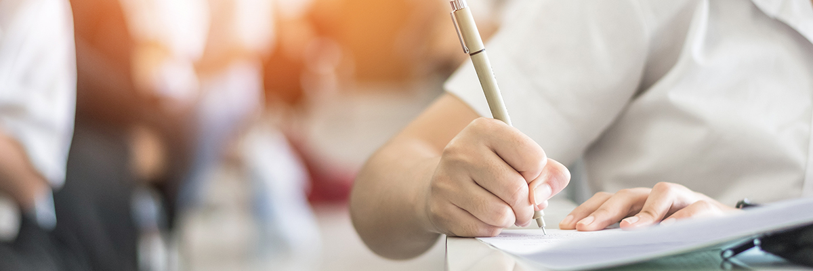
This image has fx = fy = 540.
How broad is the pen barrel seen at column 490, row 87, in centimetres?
0.9 centimetres.
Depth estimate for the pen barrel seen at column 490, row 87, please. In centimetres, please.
33.4 centimetres.
